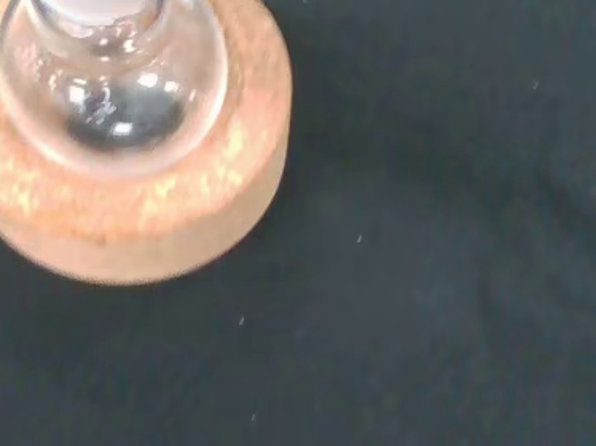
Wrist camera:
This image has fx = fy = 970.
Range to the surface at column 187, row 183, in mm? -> 219
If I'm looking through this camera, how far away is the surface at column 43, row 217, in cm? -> 21.9
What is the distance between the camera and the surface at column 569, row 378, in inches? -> 9.8
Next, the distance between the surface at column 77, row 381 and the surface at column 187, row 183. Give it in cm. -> 5.9
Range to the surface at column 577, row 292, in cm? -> 25.9
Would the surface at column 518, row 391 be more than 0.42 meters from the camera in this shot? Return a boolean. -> False
